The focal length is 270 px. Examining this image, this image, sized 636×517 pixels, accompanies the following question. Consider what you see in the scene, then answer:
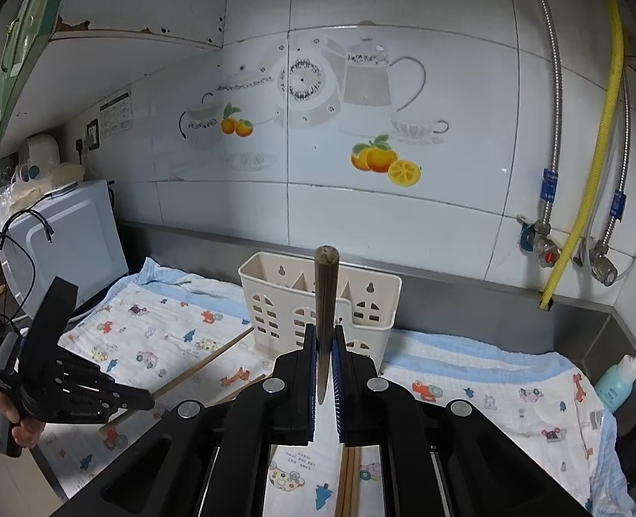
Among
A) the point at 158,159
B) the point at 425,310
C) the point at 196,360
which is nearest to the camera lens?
the point at 196,360

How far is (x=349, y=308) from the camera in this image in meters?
0.290

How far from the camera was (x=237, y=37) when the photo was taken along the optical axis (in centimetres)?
32.4

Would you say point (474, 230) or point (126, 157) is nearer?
point (474, 230)

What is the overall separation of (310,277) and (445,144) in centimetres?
26.0

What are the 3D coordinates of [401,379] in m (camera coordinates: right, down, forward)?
(0.119, 0.173, 0.351)

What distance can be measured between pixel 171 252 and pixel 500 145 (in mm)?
648

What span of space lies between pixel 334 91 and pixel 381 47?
0.314 ft

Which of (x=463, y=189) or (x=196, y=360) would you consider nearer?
(x=463, y=189)

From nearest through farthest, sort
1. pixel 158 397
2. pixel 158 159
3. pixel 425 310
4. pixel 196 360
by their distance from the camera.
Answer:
pixel 158 397 < pixel 196 360 < pixel 425 310 < pixel 158 159

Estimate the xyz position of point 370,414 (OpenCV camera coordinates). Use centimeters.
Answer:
(1.5, 4.5, 6.9)

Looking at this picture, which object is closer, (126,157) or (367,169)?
(367,169)

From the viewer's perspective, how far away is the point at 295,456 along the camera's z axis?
249 millimetres

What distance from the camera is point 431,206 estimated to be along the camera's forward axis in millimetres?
361

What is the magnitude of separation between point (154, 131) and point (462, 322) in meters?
0.698

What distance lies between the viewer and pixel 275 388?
7.4 centimetres

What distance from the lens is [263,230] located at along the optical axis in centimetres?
47.6

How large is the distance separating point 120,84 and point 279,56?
41.1cm

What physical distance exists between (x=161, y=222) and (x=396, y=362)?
0.572m

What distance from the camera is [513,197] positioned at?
30.7 centimetres

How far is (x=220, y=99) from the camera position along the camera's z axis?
38.6 cm

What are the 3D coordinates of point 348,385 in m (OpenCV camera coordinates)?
(0.010, 0.040, 0.080)

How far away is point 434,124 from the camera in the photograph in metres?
0.308
